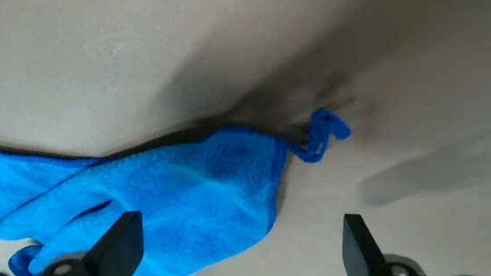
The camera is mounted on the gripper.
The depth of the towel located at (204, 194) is 178 mm.
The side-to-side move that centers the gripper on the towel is 22 mm to the left.
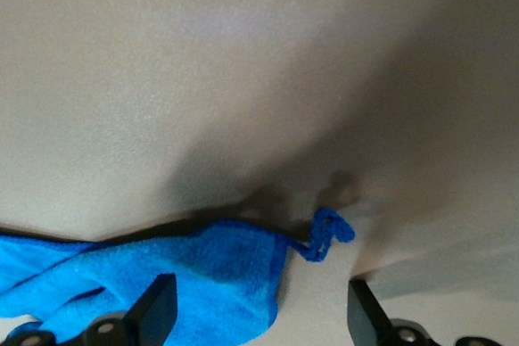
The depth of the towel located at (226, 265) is 140 mm.
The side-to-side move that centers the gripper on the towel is 14 mm to the left.
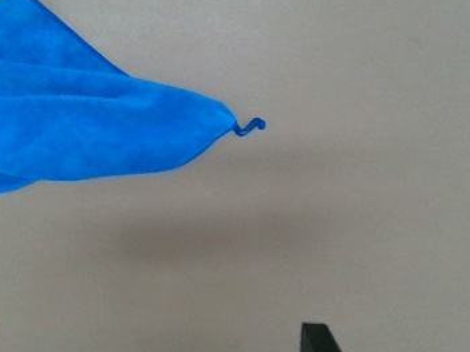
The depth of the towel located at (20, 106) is 533 mm.
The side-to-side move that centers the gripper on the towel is 157 mm to the left.
